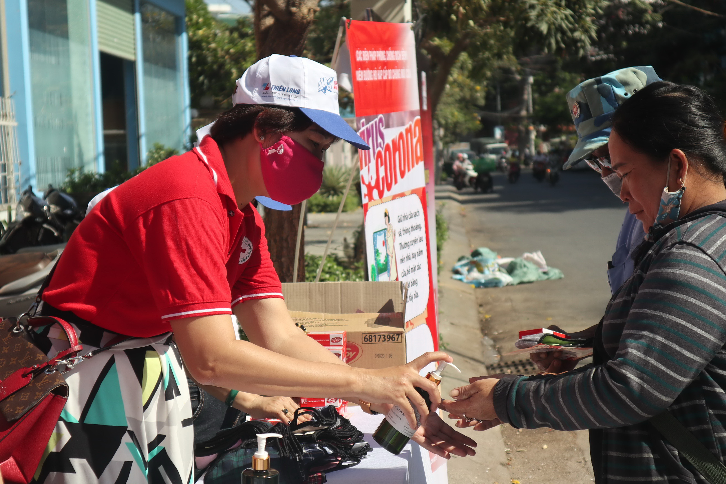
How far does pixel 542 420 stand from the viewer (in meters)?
1.76

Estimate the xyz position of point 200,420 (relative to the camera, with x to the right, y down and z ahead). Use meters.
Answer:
(-0.51, 0.56, 2.43)

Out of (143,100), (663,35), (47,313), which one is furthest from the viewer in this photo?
(663,35)

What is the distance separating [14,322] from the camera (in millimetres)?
1889

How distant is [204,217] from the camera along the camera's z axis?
1847 millimetres

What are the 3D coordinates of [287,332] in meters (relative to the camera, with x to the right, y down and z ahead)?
(-0.24, 0.29, 2.52)

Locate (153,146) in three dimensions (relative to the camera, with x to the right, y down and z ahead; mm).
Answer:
(-3771, -1726, 14176)

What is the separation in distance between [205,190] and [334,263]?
24.0 ft

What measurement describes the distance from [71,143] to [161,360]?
9.75 m

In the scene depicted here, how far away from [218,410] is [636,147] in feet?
4.85

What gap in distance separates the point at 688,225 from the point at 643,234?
1.13m

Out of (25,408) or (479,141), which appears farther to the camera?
(479,141)

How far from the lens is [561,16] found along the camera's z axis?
929 cm

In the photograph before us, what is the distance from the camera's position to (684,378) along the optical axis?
1606mm

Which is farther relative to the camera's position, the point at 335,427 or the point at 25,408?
the point at 335,427

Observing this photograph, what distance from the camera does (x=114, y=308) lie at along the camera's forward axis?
199 centimetres

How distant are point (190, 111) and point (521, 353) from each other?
15.3 meters

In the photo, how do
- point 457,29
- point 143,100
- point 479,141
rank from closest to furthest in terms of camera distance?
point 457,29 → point 143,100 → point 479,141

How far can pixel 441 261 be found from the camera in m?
12.3

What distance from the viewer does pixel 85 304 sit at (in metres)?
1.98

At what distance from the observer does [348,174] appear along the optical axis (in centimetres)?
2372

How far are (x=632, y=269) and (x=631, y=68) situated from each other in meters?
0.77

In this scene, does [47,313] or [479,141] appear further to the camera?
[479,141]
